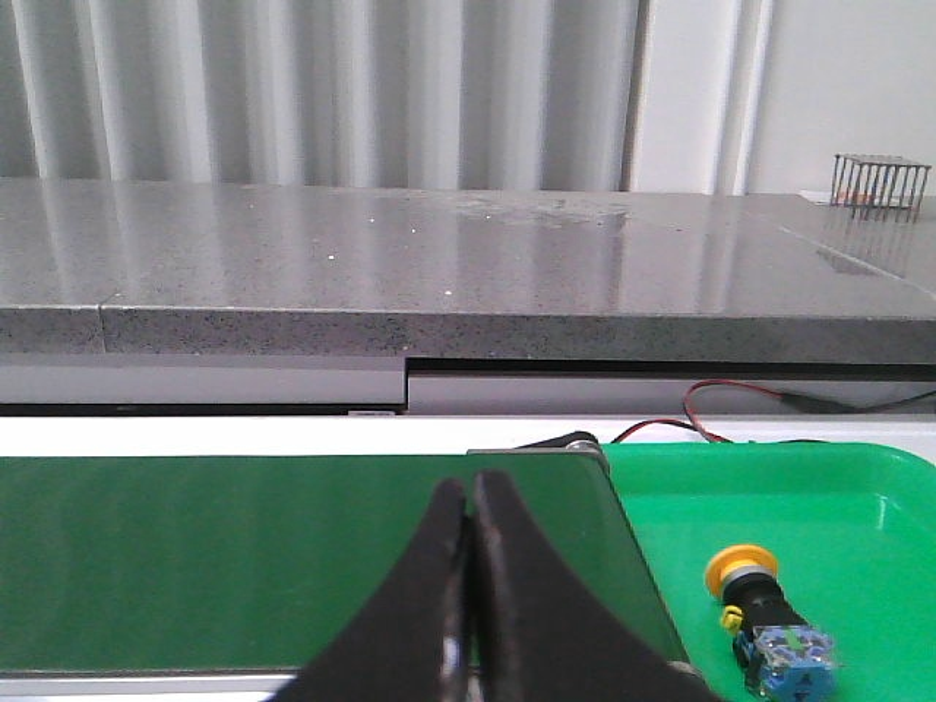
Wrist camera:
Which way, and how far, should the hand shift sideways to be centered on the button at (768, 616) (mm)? The side offset from the fingertips to the button at (768, 616) works out to 140 millimetres to the right.
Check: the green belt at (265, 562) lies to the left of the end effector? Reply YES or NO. YES
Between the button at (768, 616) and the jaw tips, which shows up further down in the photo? The button at (768, 616) is further down in the photo.
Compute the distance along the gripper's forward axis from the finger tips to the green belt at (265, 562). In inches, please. The approach-axis offset between the TCP and the green belt at (265, 562) is 6.4 inches.
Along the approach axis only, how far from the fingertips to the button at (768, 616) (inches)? The approach-axis offset between the TCP and the button at (768, 616) is 7.0 inches.
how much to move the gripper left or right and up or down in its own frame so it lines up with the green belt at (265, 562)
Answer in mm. In the gripper's frame, pointing the fingers straight at the green belt at (265, 562) calls for a shift of 90 millimetres to the left and 133 millimetres down.
